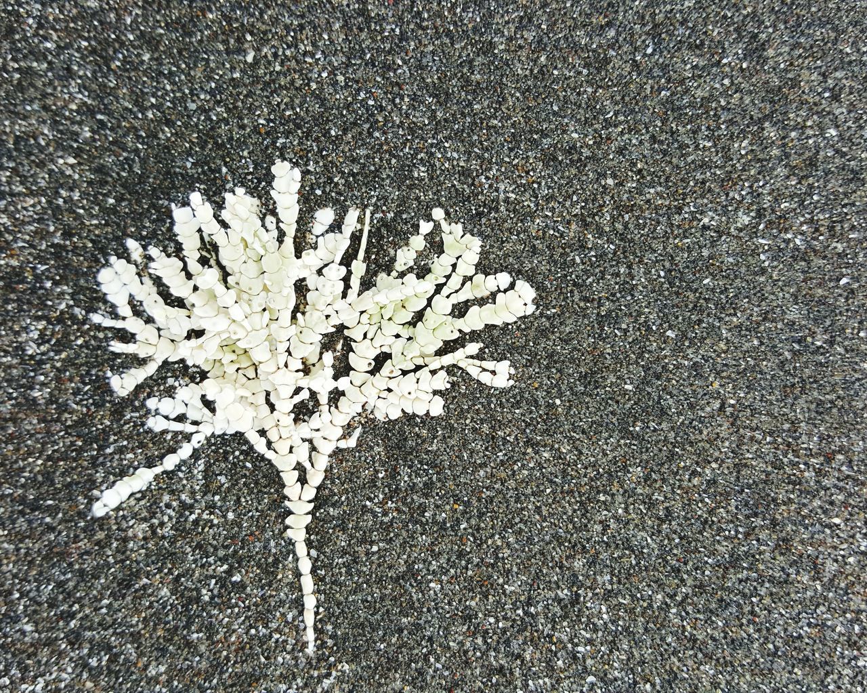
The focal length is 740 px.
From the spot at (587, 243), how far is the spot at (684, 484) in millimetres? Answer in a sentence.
A straight line from the spot at (587, 243) to the spot at (684, 484) would be 55 millimeters long.
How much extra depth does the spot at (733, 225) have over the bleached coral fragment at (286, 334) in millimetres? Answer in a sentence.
Relative to the camera, the spot at (733, 225) is deeper than the bleached coral fragment at (286, 334) by 23 millimeters.
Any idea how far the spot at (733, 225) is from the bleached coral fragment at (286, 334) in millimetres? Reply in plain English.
Straight-line distance, the spot at (733, 225) to the bleached coral fragment at (286, 334): 96 millimeters.
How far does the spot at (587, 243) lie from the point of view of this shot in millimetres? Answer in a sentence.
From the lens, the spot at (587, 243) is about 157 millimeters away.
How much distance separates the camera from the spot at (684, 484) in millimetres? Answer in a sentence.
From where the picture was taken, the spot at (684, 484) is about 155 millimeters away.
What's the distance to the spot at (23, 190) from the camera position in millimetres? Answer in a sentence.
The camera is separated from the spot at (23, 190) by 131 millimeters.
